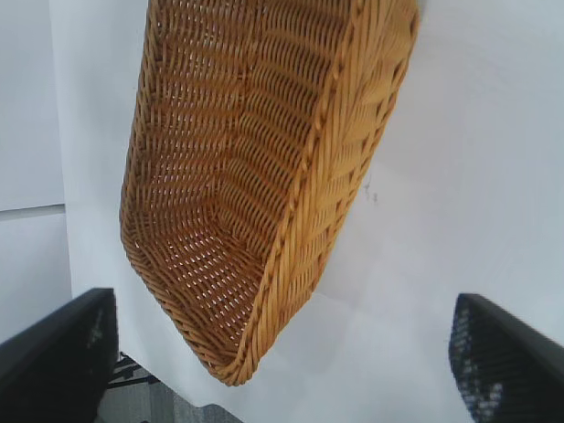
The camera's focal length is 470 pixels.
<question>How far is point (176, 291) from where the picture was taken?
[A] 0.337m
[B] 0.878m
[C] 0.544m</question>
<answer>[A] 0.337m</answer>
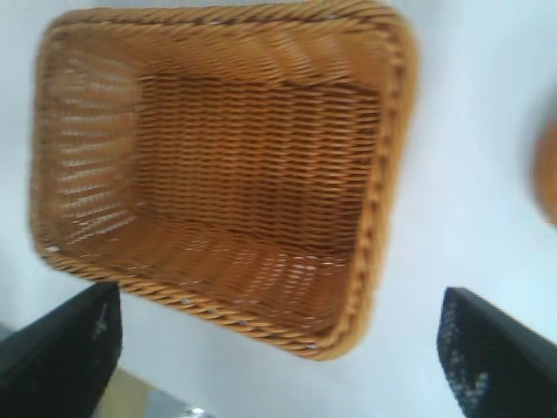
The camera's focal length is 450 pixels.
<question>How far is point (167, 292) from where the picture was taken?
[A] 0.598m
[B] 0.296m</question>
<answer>[B] 0.296m</answer>
